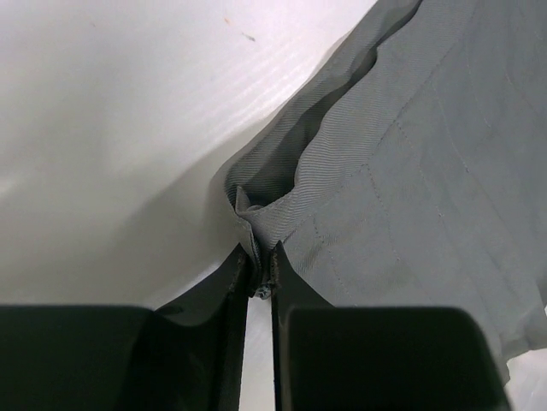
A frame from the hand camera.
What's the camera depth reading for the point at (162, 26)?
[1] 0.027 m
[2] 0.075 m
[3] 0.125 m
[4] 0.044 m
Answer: [3] 0.125 m
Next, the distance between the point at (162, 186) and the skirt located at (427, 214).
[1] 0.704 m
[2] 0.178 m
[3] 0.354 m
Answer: [2] 0.178 m
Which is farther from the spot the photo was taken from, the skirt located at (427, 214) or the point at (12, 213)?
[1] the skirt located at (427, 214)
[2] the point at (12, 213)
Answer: [1] the skirt located at (427, 214)
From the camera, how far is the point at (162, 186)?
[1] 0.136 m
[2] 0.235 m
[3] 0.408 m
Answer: [1] 0.136 m
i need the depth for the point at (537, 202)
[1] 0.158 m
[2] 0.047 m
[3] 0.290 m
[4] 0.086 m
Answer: [3] 0.290 m
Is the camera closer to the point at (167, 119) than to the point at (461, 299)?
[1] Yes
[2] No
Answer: [1] Yes
